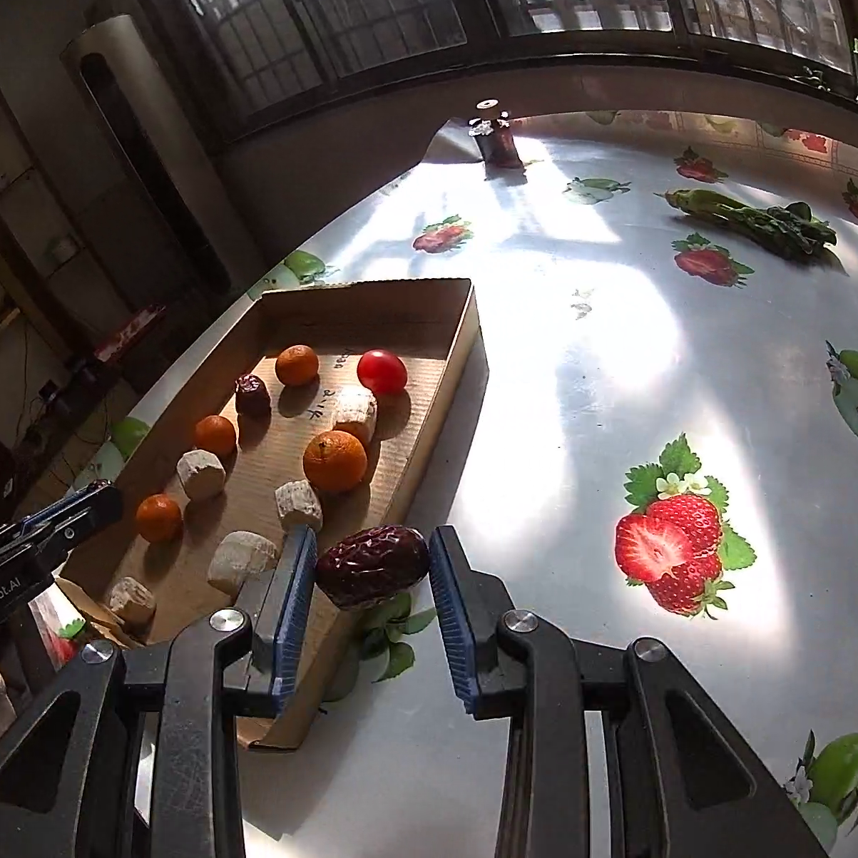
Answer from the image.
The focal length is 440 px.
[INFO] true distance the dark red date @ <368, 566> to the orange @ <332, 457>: 12.1 cm
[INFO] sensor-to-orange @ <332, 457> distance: 22.9 cm
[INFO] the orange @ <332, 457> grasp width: 3.4 cm
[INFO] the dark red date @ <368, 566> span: 3.1 cm
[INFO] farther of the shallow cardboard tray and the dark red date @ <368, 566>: The shallow cardboard tray
